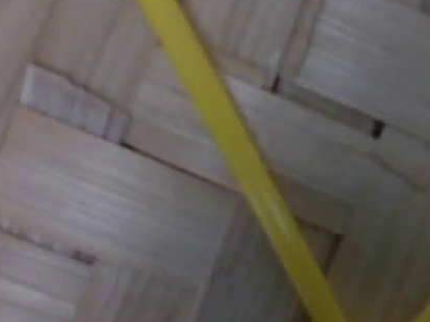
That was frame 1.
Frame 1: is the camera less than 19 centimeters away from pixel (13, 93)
Yes
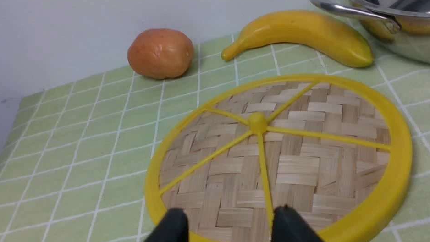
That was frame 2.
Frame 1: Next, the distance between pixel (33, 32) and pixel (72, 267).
2.9 centimeters
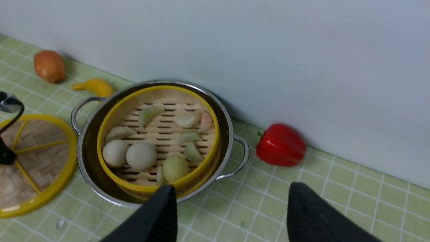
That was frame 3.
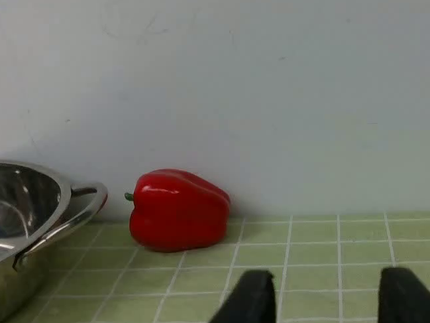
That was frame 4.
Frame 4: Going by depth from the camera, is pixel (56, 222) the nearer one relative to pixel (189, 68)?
Yes
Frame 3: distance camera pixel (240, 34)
47.0 centimeters
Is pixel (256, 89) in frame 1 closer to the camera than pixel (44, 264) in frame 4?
Yes
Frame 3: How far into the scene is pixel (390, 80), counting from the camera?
42.1 centimeters
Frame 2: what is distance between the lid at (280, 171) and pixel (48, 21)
40.5 centimeters
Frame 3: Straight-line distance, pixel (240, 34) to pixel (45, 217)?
46.3 centimeters
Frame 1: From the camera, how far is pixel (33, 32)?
12.0 centimeters
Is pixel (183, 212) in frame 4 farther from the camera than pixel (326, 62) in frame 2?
Yes
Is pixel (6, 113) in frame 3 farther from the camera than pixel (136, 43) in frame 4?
Yes
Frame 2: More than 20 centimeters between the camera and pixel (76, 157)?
Yes
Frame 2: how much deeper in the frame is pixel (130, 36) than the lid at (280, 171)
27.2 centimeters
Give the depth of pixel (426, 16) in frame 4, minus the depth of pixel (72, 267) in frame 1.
40.1 centimeters
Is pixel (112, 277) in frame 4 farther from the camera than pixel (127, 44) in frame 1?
Yes
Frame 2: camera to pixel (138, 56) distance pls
51.2 centimeters
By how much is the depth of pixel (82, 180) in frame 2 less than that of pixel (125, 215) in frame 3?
13.3 centimeters
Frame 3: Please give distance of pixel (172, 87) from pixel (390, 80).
36.1 centimeters
